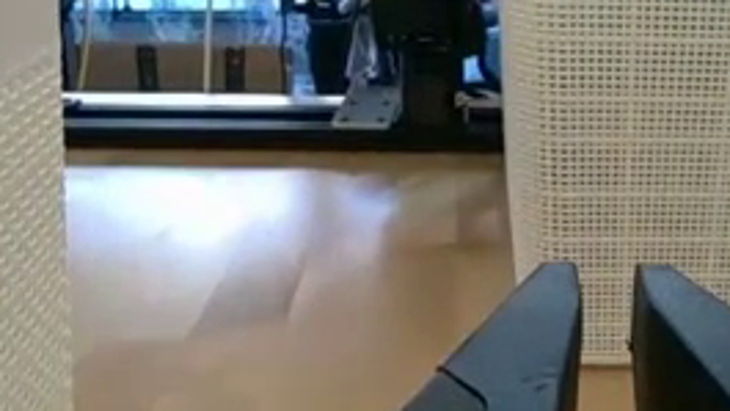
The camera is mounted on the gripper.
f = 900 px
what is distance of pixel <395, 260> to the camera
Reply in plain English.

Pixel <395, 260> appears at a camera distance of 22.6 in.

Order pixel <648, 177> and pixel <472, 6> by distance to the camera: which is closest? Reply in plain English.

Checking pixel <648, 177> against pixel <472, 6>, the one with less depth is pixel <648, 177>.

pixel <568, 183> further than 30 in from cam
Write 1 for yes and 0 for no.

0

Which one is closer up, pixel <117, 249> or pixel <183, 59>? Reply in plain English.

Out of pixel <117, 249> and pixel <183, 59>, closest to the camera is pixel <117, 249>.

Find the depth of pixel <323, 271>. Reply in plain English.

In this image, the depth of pixel <323, 271> is roughly 22.1 in.

